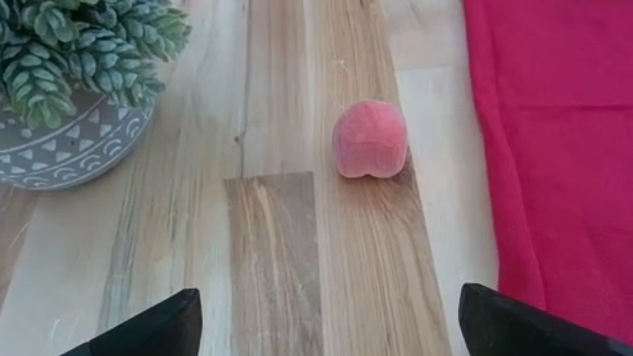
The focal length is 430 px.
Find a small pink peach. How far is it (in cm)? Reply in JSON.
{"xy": [371, 138], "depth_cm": 17.1}
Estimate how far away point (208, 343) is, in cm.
15.7
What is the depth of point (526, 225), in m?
0.162
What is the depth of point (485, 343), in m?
0.094
